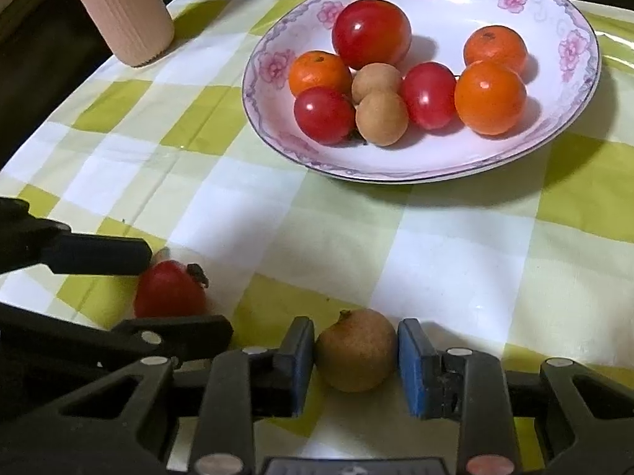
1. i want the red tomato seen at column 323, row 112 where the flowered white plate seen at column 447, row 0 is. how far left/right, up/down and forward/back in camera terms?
74 mm to the right, 91 mm up, 59 mm forward
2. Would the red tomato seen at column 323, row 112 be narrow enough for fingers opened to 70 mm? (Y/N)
Y
